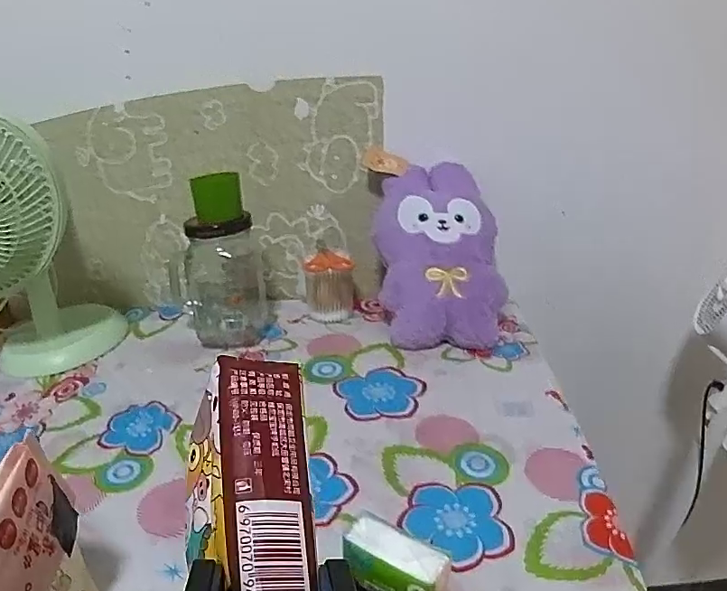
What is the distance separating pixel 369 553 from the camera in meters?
0.236

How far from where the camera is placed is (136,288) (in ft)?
2.348

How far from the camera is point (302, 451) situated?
4.68 inches

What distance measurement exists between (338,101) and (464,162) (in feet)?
0.539

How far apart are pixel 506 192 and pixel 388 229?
0.176 meters

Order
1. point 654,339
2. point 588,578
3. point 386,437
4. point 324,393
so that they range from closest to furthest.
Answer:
point 588,578 → point 386,437 → point 324,393 → point 654,339

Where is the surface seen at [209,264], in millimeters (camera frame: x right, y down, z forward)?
(-156, -35, 559)

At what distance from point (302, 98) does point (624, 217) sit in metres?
0.430

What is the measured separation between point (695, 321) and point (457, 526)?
0.486 meters

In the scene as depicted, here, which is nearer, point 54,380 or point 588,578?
point 588,578

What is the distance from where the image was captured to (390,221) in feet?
2.002

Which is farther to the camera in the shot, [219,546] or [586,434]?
[586,434]

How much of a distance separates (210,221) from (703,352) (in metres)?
0.720

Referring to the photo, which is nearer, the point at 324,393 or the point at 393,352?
the point at 324,393

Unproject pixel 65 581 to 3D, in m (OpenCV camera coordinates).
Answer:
(-0.157, 0.146, 0.234)

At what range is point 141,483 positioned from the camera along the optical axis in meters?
0.381

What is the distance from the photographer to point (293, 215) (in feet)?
2.258

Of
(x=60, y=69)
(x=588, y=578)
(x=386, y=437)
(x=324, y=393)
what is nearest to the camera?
(x=588, y=578)

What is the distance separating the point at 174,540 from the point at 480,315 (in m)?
0.377

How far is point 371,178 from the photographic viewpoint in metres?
0.672

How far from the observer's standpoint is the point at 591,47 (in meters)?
0.608

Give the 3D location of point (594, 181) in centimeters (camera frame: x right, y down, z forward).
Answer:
(29.8, -16.0, 66.8)

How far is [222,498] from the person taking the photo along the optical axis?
4.13 inches
